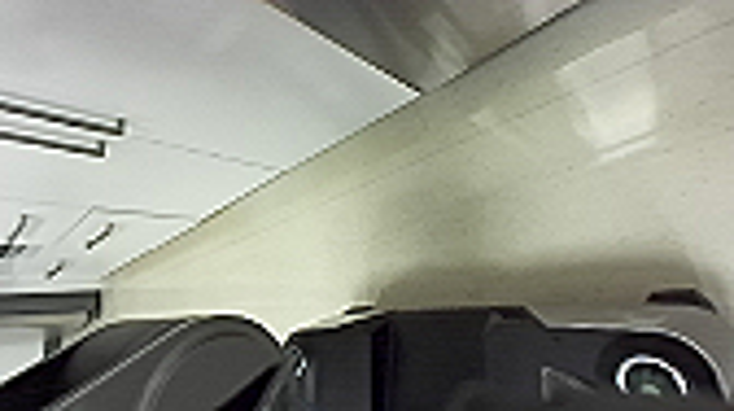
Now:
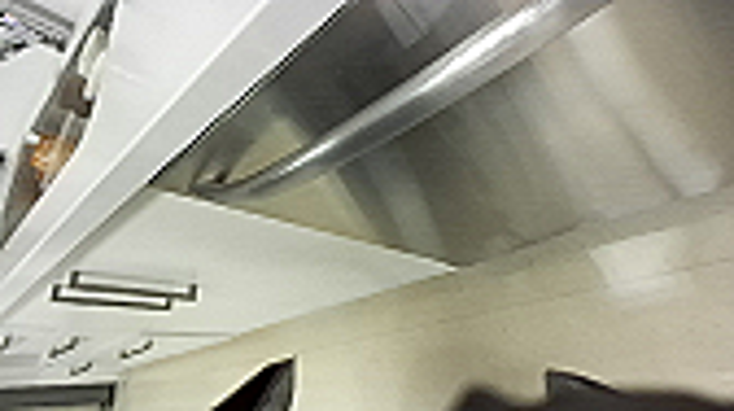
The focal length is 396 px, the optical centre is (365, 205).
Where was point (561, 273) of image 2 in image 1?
[532, 88]
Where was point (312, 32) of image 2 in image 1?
out of view
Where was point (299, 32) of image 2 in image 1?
out of view
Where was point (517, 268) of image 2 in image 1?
[485, 94]
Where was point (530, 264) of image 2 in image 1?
[499, 86]
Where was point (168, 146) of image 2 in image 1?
out of view
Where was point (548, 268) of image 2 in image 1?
[518, 86]
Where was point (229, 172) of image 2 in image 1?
out of view
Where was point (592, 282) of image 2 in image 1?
[564, 91]
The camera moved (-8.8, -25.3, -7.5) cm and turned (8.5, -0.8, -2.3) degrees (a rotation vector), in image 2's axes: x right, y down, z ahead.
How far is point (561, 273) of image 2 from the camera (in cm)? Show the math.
Same point in image 1: (532, 88)
Lens distortion: small
With the camera's turn undone = (532, 88) rotated by (-8.5, 0.8, 2.3) degrees = (537, 156)
Parallax in y = 156 − 273 = -117 px
Pixels from centre = 156 − 205 = -49 px
Depth = (focal length × move down − pixels from centre × move ahead) / parallax = (396 × (-25.3) − (-49) × (-7.5)) / (-117) = (-10018.8 − 367.5) / (-117) = -10386.3 / (-117) = 88.8 cm
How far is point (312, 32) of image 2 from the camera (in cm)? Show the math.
Same point in image 1: out of view, so can't triangulate
Estimated depth ≈ 25.9 cm
